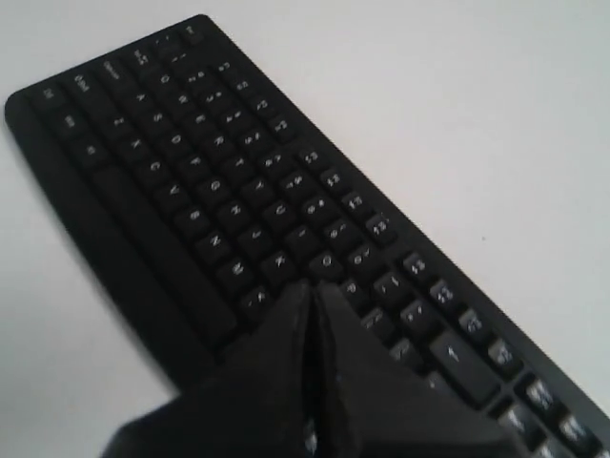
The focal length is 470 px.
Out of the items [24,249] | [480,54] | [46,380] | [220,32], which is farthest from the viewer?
[480,54]

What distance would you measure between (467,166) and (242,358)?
266 millimetres

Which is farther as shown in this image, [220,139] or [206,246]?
[220,139]

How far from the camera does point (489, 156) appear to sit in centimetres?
31.9

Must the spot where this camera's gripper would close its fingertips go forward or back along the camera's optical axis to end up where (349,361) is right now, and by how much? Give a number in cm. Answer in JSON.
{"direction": "back", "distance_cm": 4.2}

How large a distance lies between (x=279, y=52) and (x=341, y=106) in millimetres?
63

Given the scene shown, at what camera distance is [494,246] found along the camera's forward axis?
0.934 feet

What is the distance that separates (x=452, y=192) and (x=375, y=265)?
0.301 ft

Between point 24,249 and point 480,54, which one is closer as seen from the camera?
point 24,249

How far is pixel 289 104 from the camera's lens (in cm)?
28.9

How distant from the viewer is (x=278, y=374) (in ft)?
0.238

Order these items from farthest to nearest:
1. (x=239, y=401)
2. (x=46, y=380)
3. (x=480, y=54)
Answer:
(x=480, y=54) → (x=46, y=380) → (x=239, y=401)

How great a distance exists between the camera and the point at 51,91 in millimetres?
272

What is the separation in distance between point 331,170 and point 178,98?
3.95 inches

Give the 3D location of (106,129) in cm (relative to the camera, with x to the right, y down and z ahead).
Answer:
(-11.0, -4.5, 26.3)

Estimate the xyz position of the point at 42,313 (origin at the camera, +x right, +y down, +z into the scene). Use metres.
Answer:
(-0.127, 0.050, 0.230)

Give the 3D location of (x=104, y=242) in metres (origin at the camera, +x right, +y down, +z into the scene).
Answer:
(-0.100, 0.016, 0.235)

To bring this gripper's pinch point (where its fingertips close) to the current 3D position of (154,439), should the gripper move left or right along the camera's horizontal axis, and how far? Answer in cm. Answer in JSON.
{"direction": "left", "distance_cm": 1.8}

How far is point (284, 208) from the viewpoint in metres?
0.250

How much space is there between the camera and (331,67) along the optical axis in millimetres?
339

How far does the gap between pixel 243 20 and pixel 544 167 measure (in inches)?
9.36

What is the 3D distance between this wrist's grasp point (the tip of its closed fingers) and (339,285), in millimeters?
115

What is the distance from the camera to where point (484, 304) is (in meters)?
0.239

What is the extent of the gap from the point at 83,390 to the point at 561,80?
0.381 meters

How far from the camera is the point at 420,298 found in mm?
237

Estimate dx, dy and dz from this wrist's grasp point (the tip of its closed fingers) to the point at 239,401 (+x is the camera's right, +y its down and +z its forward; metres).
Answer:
(-0.010, -0.008, -0.057)

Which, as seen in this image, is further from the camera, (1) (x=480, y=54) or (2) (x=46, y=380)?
(1) (x=480, y=54)
